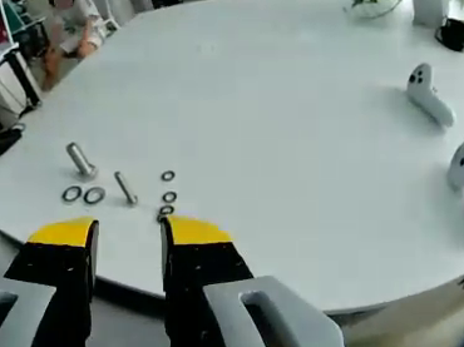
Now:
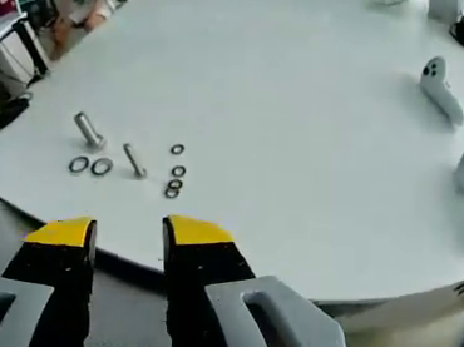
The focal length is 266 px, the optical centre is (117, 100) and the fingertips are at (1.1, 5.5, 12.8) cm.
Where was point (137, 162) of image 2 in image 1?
[128, 189]
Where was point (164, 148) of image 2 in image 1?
[155, 175]
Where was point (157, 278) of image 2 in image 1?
[154, 302]
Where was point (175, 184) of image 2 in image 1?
[167, 210]
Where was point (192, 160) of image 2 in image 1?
[183, 186]
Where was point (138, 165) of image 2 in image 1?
[130, 193]
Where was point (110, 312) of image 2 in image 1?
[109, 335]
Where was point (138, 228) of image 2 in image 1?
[132, 254]
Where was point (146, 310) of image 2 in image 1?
[143, 332]
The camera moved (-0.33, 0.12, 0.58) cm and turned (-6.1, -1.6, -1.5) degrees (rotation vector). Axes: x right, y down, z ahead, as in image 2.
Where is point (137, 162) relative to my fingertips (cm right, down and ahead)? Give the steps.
In image 1: (128, 189)
Lens distortion: small
Corrected for the turn = (128, 189) rotated by (6.1, 1.6, 1.5) degrees = (133, 159)
Shift in x = 133 - 137 = -4 px, too small to triangulate
Estimated depth: about 33.1 cm
Right of the camera: about 2.5 cm
Down from the camera: about 7.9 cm
Offset = (right, down, depth) - fingertips = (2.5, 7.9, 33.1) - (1.1, 5.5, 12.8) = (1.4, 2.4, 20.3) cm
If I closed now, would that point be between the fingertips? no
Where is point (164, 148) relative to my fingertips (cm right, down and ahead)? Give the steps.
In image 1: (155, 175)
Lens distortion: small
Corrected for the turn = (155, 175) rotated by (6.1, 1.6, 1.5) degrees = (160, 146)
Shift in x = 160 - 164 = -4 px, too small to triangulate
Estimated depth: about 36.9 cm
Right of the camera: about 6.7 cm
Down from the camera: about 6.9 cm
Offset = (right, down, depth) - fingertips = (6.7, 6.9, 36.9) - (1.1, 5.5, 12.8) = (5.6, 1.4, 24.1) cm
If I closed now, would that point be between the fingertips? no
